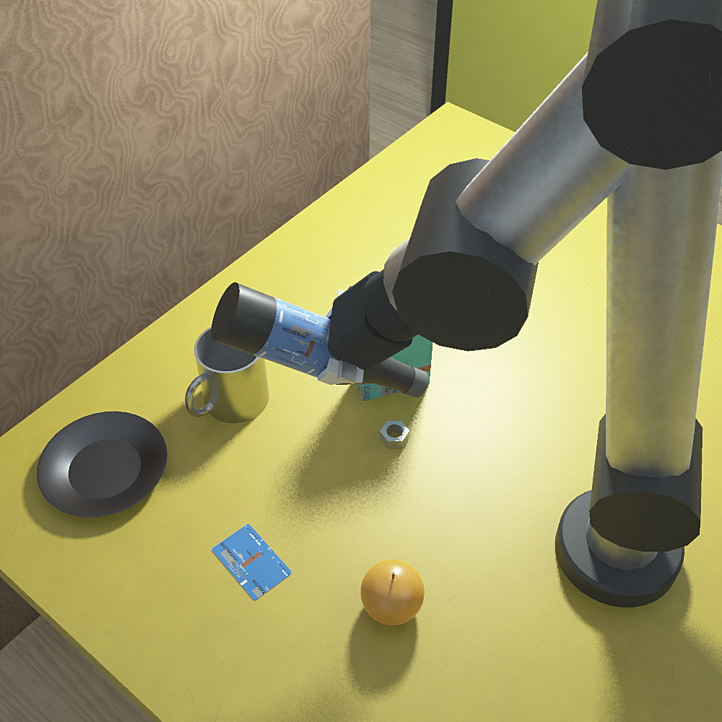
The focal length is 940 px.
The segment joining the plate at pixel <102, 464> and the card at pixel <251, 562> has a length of 9.3 inches.
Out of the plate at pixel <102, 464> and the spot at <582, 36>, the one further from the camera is the spot at <582, 36>.
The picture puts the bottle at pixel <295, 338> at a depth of 35.5 inches.
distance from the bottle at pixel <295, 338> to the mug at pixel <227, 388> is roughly 11.2 inches
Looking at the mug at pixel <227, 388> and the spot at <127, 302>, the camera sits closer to the mug at pixel <227, 388>.
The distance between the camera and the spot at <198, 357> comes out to 46.3 inches.
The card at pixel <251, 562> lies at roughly 42.6 inches from the camera.
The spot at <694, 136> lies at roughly 23.9 inches from the camera.
